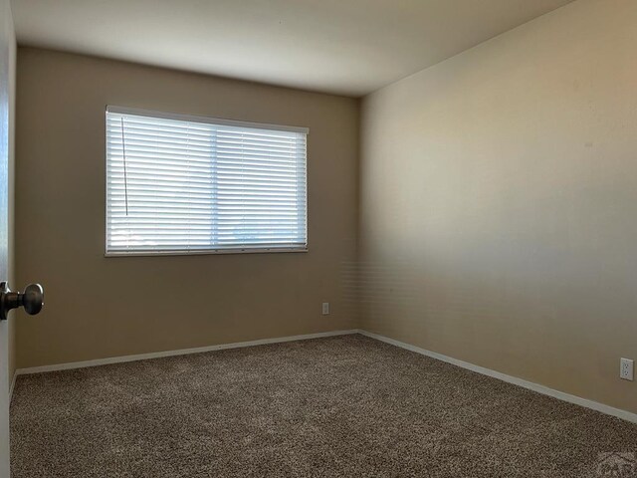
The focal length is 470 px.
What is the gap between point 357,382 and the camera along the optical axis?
11.0 ft

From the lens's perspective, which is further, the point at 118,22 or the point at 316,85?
the point at 316,85

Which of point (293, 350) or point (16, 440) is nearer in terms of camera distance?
point (16, 440)

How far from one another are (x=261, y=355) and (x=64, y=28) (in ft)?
9.63

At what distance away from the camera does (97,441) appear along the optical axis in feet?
7.95

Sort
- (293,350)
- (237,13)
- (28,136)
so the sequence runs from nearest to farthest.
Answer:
1. (237,13)
2. (28,136)
3. (293,350)

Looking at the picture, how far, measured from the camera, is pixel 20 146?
360 centimetres

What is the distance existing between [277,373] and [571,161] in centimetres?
253

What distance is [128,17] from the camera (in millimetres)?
3121

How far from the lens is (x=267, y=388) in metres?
3.23

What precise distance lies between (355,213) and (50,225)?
2905 mm

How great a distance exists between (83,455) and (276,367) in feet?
5.52

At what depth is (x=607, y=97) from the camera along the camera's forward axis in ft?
9.19

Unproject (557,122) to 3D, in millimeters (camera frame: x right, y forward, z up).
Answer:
(1570, 3084, 761)

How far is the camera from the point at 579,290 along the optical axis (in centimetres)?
295

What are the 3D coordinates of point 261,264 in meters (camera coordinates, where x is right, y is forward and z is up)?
(-0.56, 4.59, -0.25)

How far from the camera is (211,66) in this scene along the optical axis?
4.05m

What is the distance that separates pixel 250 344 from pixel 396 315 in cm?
144

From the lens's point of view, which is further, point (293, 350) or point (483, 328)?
point (293, 350)

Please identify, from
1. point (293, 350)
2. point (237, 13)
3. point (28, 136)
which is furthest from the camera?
point (293, 350)

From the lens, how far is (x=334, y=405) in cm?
290

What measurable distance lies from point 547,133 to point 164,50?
114 inches

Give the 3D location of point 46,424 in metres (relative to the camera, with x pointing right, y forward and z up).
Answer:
(-1.53, 2.65, -1.04)
